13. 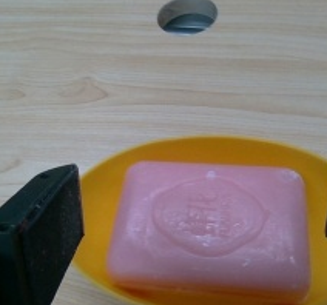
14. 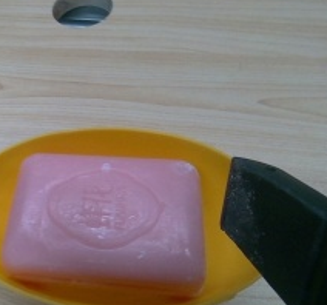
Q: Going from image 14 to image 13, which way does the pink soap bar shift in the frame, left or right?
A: right
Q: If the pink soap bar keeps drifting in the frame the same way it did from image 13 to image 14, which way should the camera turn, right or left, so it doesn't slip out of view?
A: left
